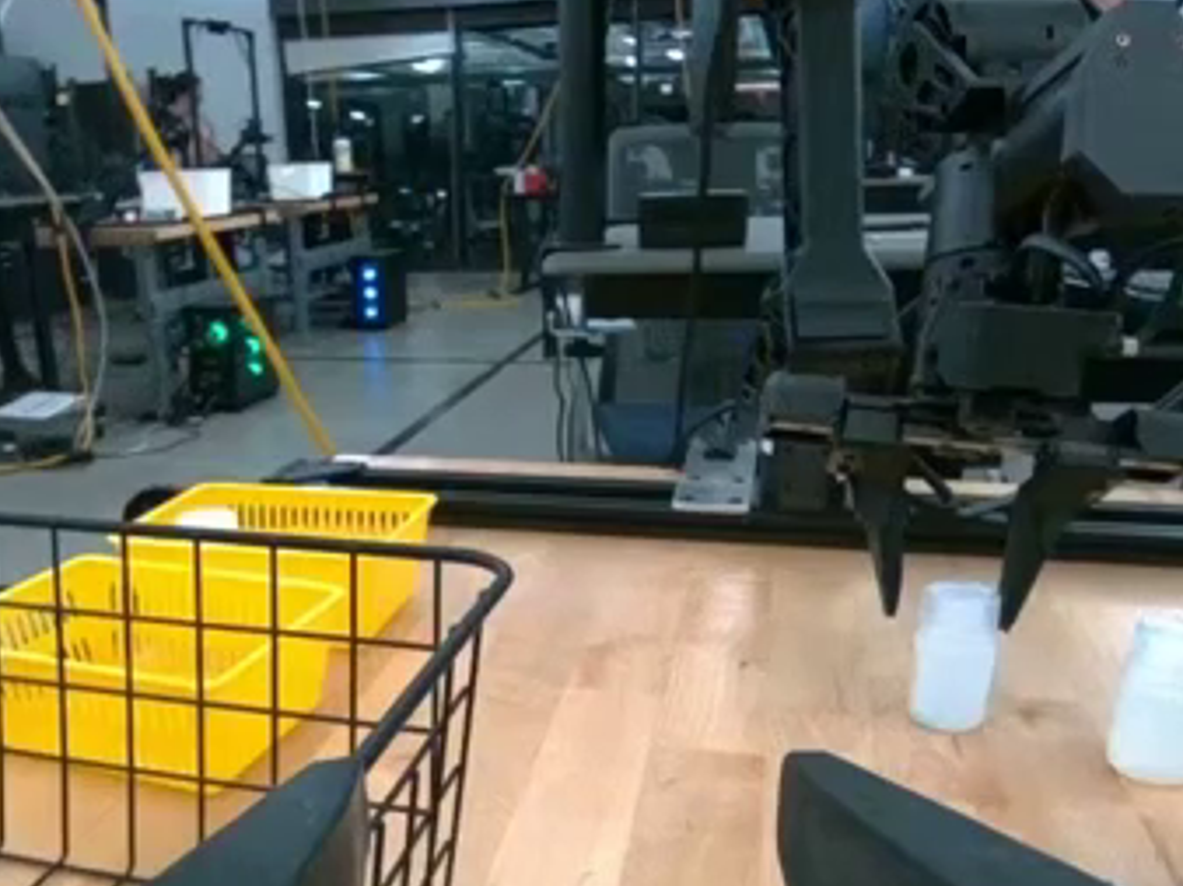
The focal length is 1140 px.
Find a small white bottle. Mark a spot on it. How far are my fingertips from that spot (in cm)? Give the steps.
Where the fingertips would meet: pixel (576, 789), depth ≈ 11.0 cm
Small white bottle: pixel (957, 639), depth ≈ 49.7 cm
Forward = object depth − fingertip depth = 49.7 − 11.0 = 38.7 cm
Right of the fingertips ≈ 20.4 cm
Down from the fingertips ≈ 0.2 cm
Straight-line distance = √(forward² + right² + down²) = √(38.7² + 20.4² + 0.2²) = 43.7 cm
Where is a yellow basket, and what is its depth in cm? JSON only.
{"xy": [54, 646], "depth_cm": 51.1}
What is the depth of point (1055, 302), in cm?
44.8
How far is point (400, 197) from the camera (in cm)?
523.4
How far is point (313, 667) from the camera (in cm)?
52.6
